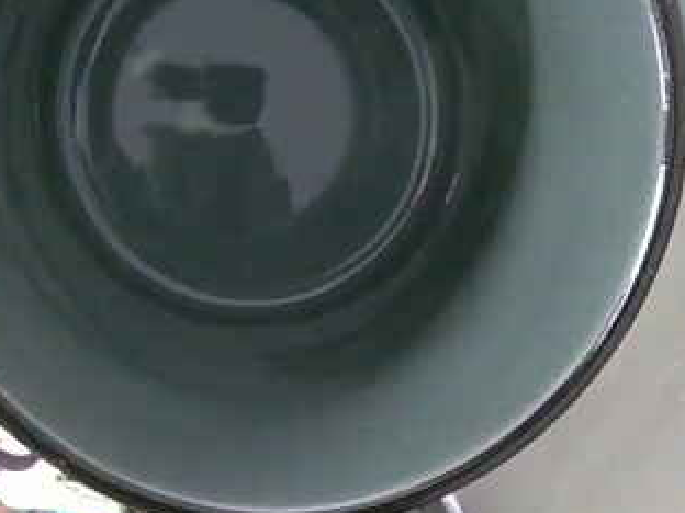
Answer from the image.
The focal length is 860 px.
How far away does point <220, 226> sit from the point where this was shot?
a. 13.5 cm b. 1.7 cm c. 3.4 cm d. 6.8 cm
a.
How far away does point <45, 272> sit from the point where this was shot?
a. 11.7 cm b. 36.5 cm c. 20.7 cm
a.
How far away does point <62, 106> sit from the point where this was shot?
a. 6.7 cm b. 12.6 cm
b.
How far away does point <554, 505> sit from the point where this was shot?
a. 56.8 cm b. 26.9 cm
a.
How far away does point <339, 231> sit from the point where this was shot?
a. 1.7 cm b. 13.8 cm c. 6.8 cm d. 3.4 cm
b.
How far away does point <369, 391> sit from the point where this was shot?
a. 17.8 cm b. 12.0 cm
b.
